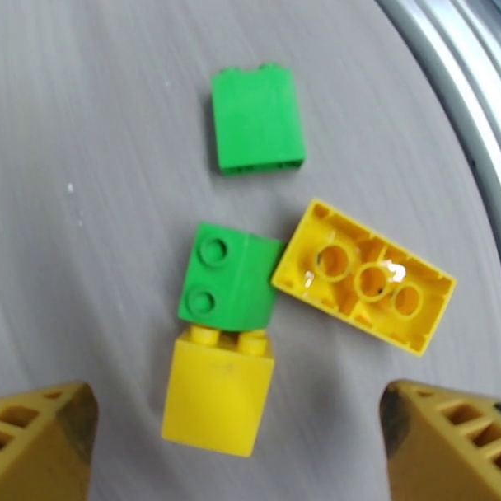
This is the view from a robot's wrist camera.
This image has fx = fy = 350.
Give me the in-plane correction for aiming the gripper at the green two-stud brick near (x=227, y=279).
Left 3 millimetres, then up 27 millimetres.

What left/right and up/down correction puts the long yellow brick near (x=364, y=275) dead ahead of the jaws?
Right 45 millimetres, then up 21 millimetres.

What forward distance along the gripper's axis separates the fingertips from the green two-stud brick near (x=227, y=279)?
Approximately 29 millimetres.

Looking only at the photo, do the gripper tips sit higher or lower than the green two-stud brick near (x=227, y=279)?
Lower.

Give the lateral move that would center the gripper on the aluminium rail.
Right 118 millimetres.

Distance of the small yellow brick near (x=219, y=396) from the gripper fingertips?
Approximately 12 millimetres.

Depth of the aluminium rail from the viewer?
Approximately 128 millimetres.

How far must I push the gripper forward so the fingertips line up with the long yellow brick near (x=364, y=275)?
Approximately 38 millimetres.

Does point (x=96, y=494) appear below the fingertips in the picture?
Yes.

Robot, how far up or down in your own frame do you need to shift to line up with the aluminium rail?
Up 58 millimetres.

